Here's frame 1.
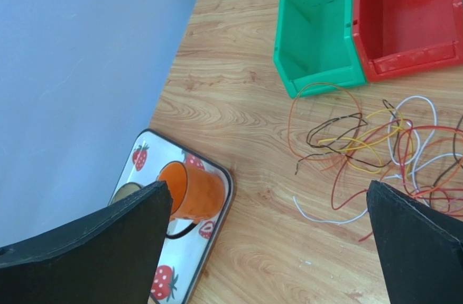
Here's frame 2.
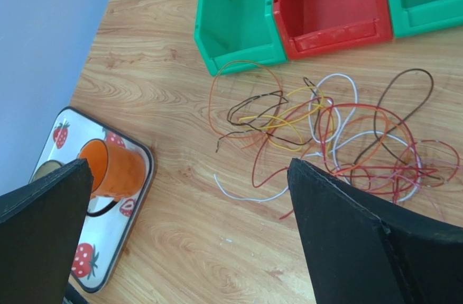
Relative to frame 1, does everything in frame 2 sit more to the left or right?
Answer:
left
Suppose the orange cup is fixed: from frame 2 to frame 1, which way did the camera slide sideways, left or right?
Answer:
left
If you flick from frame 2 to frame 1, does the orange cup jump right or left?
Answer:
right
